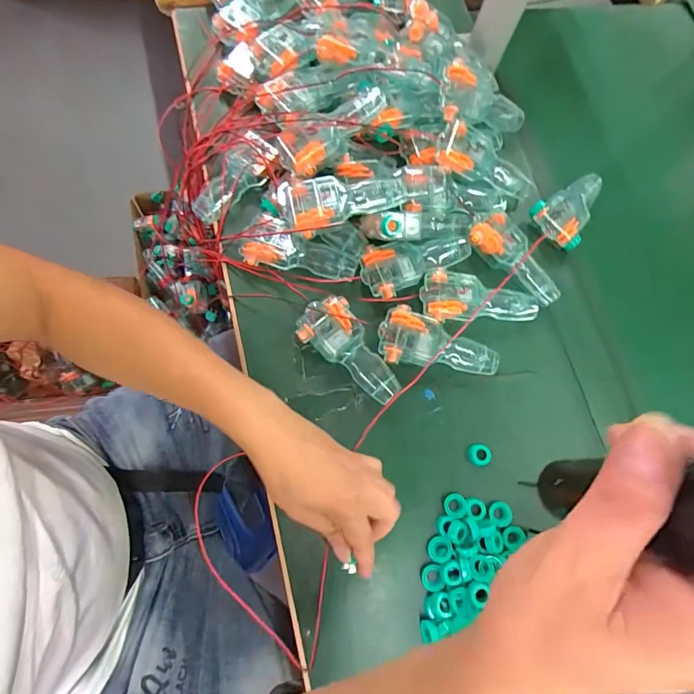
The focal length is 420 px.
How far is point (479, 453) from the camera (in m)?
0.420
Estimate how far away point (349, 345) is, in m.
0.414
